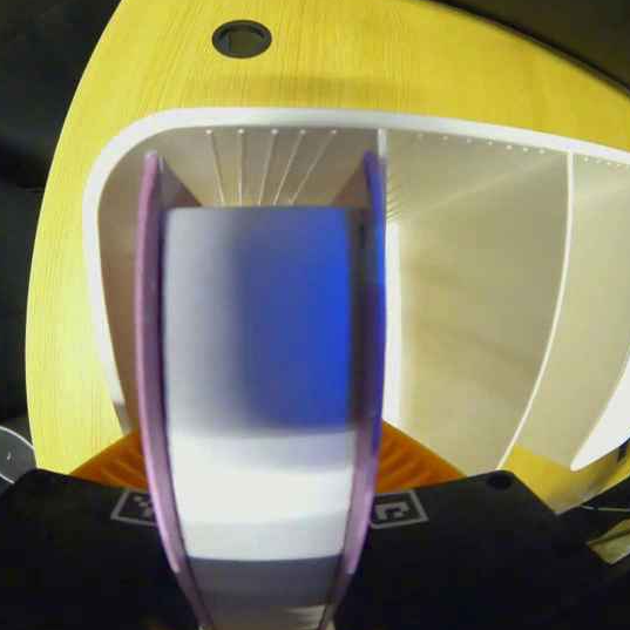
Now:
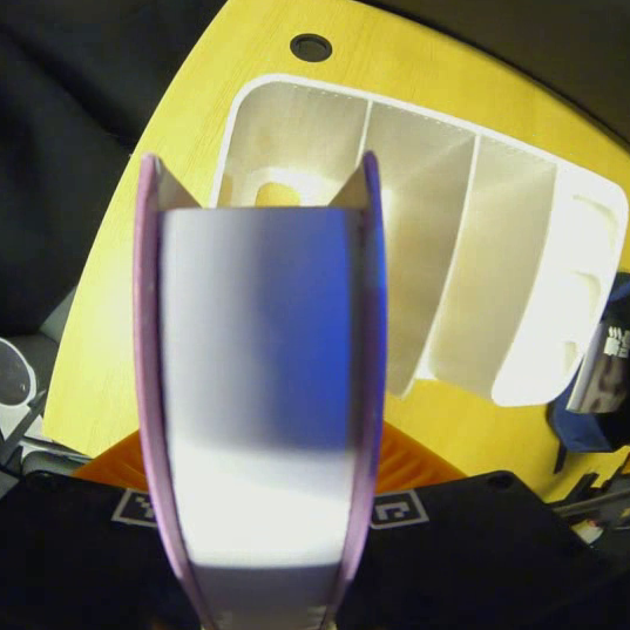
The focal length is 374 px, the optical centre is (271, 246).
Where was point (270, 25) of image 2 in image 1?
[182, 19]
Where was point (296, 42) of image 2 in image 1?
[220, 35]
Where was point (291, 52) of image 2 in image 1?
[216, 48]
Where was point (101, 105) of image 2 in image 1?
[10, 159]
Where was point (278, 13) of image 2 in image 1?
[190, 3]
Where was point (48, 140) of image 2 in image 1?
out of view
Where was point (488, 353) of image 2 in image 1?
[564, 418]
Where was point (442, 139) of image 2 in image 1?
[507, 162]
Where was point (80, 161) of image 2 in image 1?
[11, 229]
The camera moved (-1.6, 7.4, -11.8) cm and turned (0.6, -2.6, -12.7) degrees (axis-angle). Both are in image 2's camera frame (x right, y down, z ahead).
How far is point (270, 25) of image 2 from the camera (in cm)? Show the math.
Same point in image 1: (182, 19)
Lens distortion: too large to triangulate
Depth by eye ~ 42.7 cm
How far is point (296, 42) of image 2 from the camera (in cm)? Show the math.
Same point in image 1: (220, 35)
Lens distortion: too large to triangulate
Depth by eye ~ 42.5 cm
